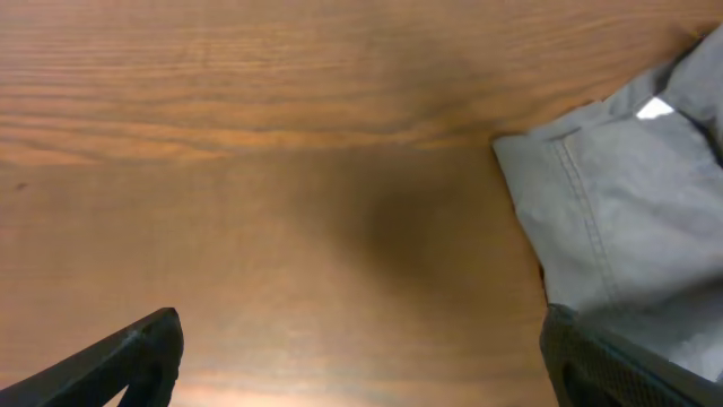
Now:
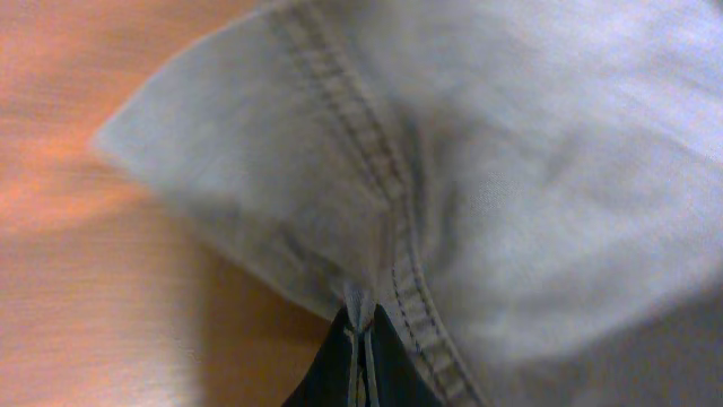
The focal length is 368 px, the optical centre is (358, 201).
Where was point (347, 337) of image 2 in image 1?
on the gripper
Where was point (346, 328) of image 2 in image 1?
on the gripper
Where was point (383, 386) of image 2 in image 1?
on the gripper
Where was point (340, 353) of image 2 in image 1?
on the gripper
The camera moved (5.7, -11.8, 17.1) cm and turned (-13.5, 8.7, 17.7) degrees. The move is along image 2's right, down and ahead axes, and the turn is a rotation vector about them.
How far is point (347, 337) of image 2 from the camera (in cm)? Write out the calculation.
In image 1: it moves with the camera, so can't triangulate
Depth: about 7.5 cm
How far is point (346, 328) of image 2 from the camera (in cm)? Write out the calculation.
In image 1: it moves with the camera, so can't triangulate
Depth: about 7.9 cm
